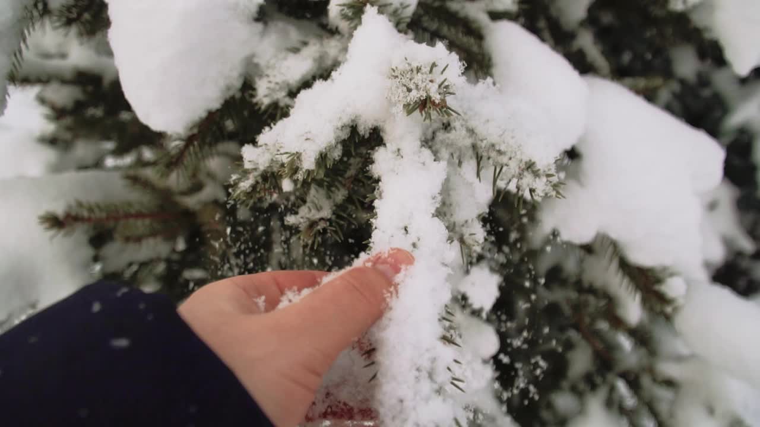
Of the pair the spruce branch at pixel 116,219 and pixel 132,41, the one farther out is the spruce branch at pixel 116,219.
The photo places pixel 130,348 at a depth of 21.3 cm.
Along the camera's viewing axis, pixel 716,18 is 44.7 cm out.
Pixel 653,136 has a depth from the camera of 40.2 cm.
